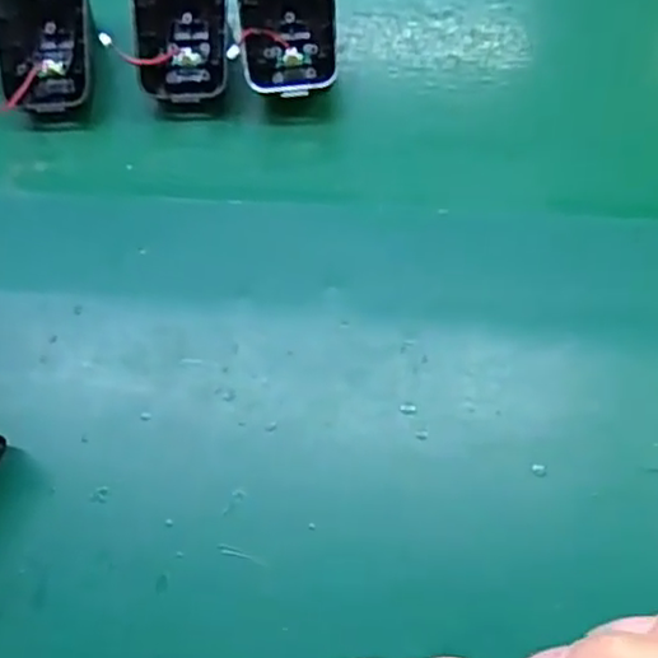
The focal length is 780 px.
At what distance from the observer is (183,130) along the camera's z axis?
39.3 centimetres

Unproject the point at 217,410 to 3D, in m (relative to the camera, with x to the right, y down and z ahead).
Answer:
(-0.047, 0.034, 0.325)

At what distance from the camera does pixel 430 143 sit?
37.3 centimetres

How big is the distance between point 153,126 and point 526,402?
0.224 meters

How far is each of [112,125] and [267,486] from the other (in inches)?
7.92

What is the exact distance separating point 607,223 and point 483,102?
8.7cm

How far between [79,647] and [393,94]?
283 millimetres

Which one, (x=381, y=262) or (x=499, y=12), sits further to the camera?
(x=499, y=12)

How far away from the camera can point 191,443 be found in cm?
32.0

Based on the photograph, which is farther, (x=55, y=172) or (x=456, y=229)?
(x=55, y=172)

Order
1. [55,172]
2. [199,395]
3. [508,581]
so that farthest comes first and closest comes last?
[55,172] → [199,395] → [508,581]

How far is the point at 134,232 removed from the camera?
363mm

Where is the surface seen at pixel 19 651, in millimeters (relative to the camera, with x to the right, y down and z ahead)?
(-119, 123, 293)

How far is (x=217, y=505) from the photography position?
311 mm

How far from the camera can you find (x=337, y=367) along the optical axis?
1.073 ft

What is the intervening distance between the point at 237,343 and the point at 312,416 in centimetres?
4.7

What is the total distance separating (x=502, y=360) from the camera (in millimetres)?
323

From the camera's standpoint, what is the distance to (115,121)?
399 mm

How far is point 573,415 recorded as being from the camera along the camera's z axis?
0.311 m

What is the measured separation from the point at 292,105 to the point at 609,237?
0.539 ft

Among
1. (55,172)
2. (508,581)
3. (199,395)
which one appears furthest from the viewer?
(55,172)

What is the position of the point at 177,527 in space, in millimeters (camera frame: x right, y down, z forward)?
(-61, 80, 308)

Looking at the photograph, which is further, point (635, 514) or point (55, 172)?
point (55, 172)
